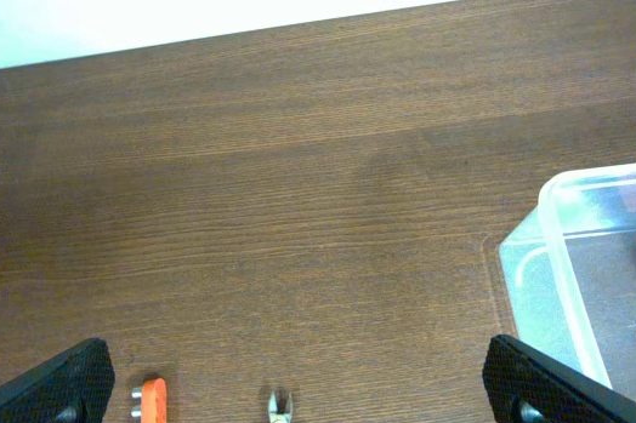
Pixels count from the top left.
Is the gripper more to the left than the container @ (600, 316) is?
yes

Would moving the gripper 0.08 meters in its pointing direction leave it still before the container?
yes

